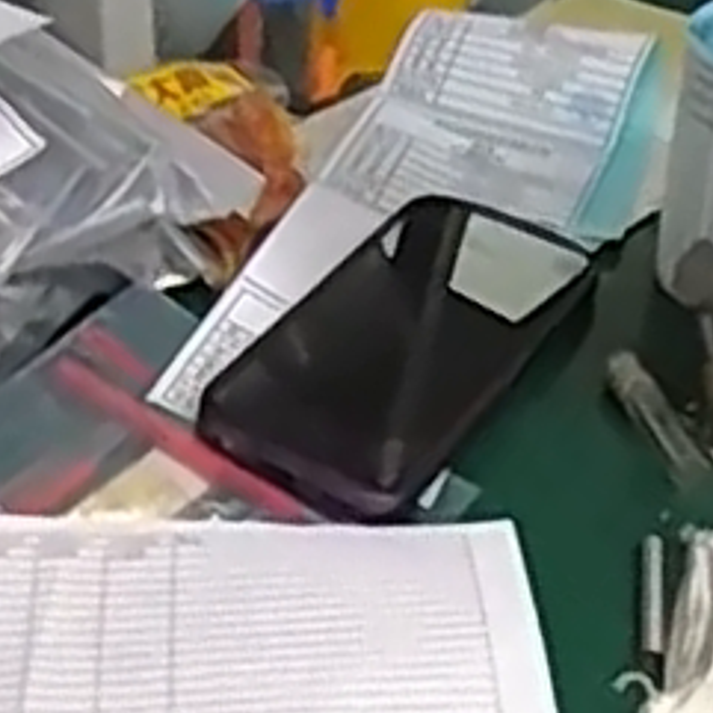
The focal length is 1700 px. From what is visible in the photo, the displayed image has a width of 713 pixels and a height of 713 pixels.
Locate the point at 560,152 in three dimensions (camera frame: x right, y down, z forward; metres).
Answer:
(0.084, -0.085, 0.711)

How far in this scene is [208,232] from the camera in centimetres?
63.6

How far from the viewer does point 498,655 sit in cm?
48.5

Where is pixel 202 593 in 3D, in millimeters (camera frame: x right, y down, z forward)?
(-45, 70, 502)

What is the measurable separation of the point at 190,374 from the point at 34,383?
2.15 inches

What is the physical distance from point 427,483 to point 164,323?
0.410ft

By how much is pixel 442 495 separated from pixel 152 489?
0.309 ft

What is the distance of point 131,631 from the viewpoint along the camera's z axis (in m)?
0.491

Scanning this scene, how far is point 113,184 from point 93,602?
0.505ft

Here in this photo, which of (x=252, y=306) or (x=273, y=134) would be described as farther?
(x=273, y=134)

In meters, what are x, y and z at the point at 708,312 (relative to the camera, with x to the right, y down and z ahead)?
(0.122, -0.016, 0.604)

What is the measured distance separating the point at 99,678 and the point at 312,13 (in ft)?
1.192

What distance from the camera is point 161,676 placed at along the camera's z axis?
0.479 meters

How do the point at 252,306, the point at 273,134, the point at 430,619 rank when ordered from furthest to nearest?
the point at 273,134 → the point at 252,306 → the point at 430,619

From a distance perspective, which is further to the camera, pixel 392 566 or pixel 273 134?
pixel 273 134

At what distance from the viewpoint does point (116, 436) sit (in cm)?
57.3

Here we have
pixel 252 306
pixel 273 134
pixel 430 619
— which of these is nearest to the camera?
pixel 430 619

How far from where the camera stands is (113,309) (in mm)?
608

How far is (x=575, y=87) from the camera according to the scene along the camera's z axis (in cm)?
72.4

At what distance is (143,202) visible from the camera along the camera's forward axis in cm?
59.2

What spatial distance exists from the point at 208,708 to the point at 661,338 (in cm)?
25.9

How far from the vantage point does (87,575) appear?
1.664 feet
